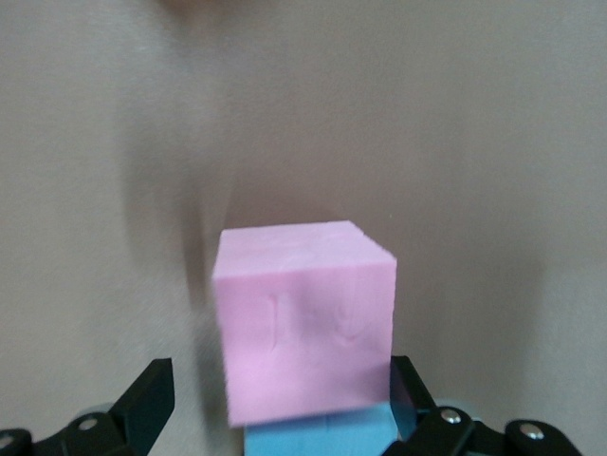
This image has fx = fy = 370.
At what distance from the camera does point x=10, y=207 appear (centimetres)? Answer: Its depth is about 15.4 centimetres.
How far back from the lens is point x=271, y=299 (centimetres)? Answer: The depth is 11.9 centimetres.
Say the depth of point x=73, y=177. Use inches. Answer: The camera is 6.1 inches from point x=73, y=177.
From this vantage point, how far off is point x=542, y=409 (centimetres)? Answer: Estimated at 22.7 centimetres.
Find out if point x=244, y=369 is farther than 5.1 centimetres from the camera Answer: yes
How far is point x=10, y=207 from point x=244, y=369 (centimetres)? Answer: Looks like 12.2 centimetres.
